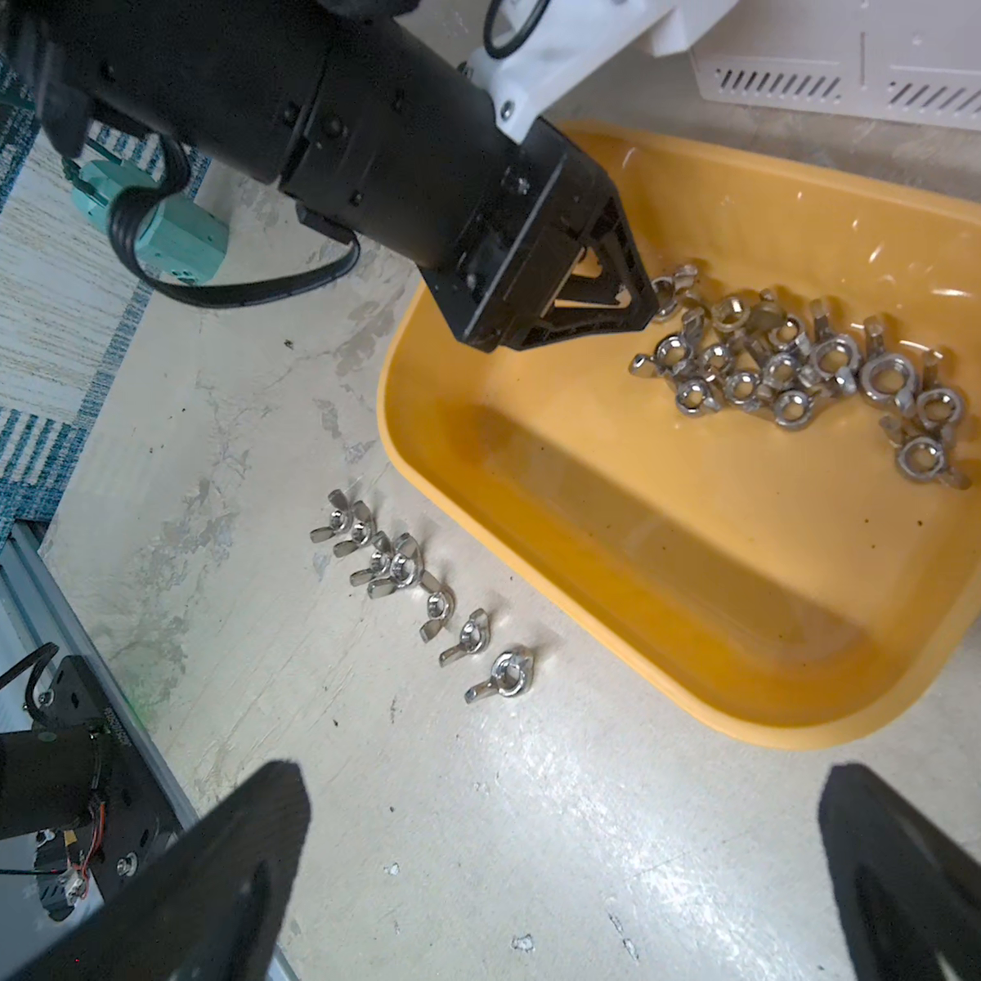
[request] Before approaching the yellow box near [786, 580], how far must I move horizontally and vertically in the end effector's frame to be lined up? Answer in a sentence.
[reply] Move the gripper 9.1 centimetres to the right and 4.6 centimetres down.
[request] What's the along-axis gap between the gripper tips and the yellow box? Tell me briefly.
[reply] Approx. 12.4 centimetres.
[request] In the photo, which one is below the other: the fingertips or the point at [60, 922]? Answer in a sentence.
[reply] In the photo, the point at [60, 922] is below the fingertips.
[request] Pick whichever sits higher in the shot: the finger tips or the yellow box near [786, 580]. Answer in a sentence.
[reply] In the shot, the yellow box near [786, 580] appears higher than the finger tips.
